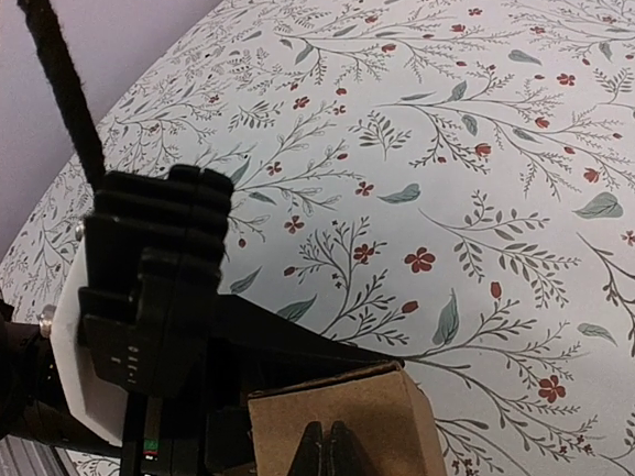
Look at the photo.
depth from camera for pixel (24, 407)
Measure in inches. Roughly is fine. 4 in
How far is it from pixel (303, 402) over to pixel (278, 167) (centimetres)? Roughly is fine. 22 cm
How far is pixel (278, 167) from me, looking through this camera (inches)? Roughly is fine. 12 in
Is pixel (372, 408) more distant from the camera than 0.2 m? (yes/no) no
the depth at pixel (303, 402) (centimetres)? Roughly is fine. 10 cm
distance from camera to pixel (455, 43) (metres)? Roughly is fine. 0.31 m
